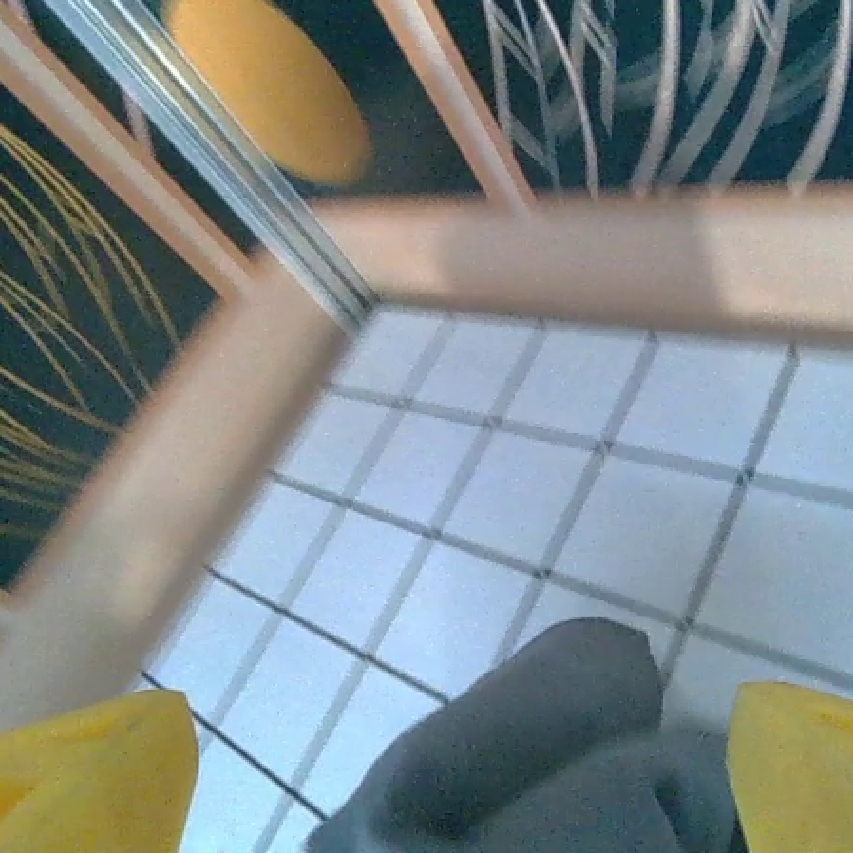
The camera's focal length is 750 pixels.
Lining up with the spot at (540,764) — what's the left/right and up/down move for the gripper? 1.6 in right, 8.3 in down
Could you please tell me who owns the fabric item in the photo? Sorry, I can't tell.
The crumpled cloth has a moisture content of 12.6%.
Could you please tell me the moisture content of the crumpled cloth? The moisture content of the crumpled cloth is 12.6%.
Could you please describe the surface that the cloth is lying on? It is lying on a white surface marked with a grid of dark lines.
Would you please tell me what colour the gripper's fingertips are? The gripper's fingertips are yellow.
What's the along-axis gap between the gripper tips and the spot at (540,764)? about 6.9 in
